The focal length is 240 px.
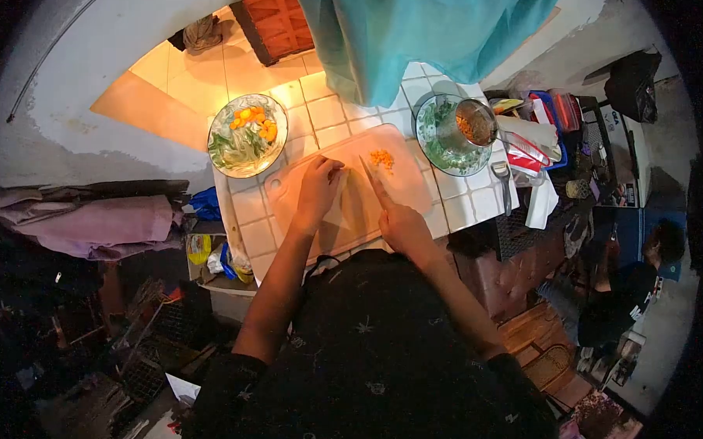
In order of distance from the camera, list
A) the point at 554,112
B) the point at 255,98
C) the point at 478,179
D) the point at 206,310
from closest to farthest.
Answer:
the point at 255,98
the point at 478,179
the point at 554,112
the point at 206,310

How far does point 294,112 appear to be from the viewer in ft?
1.76

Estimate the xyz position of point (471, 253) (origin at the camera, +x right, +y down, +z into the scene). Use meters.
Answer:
(0.626, 0.180, 1.124)

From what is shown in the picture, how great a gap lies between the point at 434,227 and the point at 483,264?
707mm

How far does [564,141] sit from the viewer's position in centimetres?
65.3

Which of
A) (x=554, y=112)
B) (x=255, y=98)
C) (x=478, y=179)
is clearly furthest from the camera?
(x=554, y=112)

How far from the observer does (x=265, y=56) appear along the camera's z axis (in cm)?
130.4

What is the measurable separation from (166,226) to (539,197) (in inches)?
47.92

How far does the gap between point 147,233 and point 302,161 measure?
467 millimetres

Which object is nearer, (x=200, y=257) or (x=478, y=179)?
(x=478, y=179)

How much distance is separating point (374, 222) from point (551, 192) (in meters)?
0.74

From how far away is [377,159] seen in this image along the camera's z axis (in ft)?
1.76

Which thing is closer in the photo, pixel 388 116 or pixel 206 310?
pixel 388 116

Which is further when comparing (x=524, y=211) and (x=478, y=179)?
(x=524, y=211)

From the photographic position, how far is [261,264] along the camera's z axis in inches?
21.49

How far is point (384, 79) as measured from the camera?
1.538 feet

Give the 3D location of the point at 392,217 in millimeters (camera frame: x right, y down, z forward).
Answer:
(78, -4, 455)

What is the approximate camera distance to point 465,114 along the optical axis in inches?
21.11

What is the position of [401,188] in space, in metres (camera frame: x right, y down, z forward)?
(0.114, -0.071, 0.540)

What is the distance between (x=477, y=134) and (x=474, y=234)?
2.243 feet

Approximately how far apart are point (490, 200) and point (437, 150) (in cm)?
19.6

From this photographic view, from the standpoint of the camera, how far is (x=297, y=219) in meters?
0.46

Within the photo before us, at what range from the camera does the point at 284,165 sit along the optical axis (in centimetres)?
54.1
